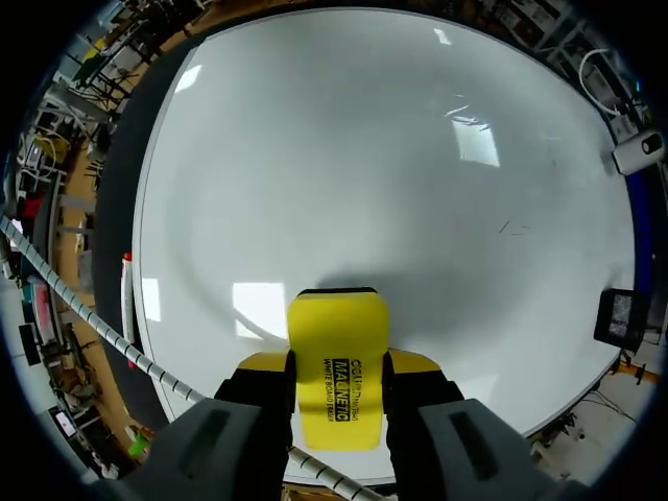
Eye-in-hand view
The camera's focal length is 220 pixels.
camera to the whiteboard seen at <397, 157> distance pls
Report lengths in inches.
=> ~5.7 in.
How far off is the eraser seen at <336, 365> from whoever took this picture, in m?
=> ~0.092 m.
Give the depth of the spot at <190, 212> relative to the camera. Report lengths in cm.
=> ~14.9 cm.
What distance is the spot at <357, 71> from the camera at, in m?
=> ~0.146 m.
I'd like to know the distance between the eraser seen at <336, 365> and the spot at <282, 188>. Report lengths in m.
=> ~0.118 m.
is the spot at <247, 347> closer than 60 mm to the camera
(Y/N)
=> N.
